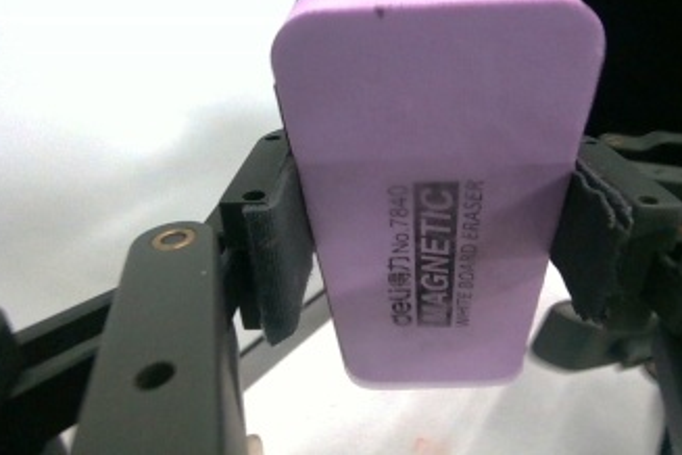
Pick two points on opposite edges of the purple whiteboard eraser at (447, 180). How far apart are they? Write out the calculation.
Real size ≈ 5.7 cm
Edges: (303, 188), (568, 175)
Size in pixels = √((568 - 303)² + (188 - 175)²) = 265 px
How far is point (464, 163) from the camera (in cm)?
9.5
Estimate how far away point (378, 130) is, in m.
0.092
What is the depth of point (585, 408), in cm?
27.0
